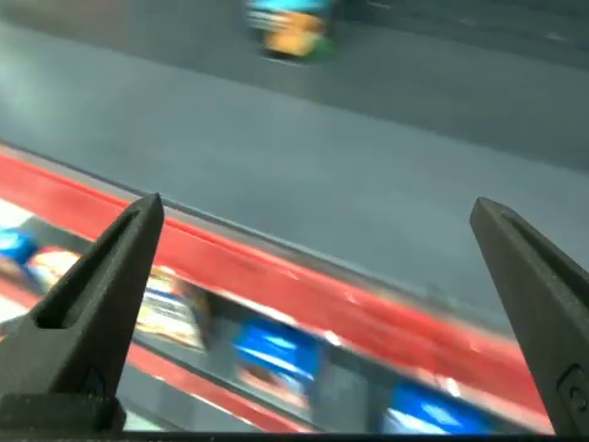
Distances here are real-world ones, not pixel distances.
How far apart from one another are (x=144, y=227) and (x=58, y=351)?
43mm

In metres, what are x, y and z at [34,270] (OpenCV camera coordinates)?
(-0.410, 0.079, 0.631)

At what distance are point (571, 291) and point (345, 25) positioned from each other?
402 mm

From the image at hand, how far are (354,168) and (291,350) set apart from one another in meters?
0.273

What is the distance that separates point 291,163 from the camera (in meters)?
0.295

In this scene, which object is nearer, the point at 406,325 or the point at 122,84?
the point at 406,325

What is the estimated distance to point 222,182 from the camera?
0.282 meters

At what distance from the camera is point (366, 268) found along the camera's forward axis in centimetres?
24.1

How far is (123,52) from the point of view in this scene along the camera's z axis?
14.94 inches

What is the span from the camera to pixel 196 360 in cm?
59.3

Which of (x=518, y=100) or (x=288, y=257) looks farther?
(x=518, y=100)

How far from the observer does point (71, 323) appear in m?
0.080

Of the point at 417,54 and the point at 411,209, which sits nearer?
the point at 411,209

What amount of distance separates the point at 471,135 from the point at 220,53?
23.6cm

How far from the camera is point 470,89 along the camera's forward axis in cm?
36.0

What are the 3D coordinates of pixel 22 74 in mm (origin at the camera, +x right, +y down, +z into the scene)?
(-243, -131, 356)

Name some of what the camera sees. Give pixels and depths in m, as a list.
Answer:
- chip can [292,28]: 0.347 m

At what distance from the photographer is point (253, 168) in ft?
0.955
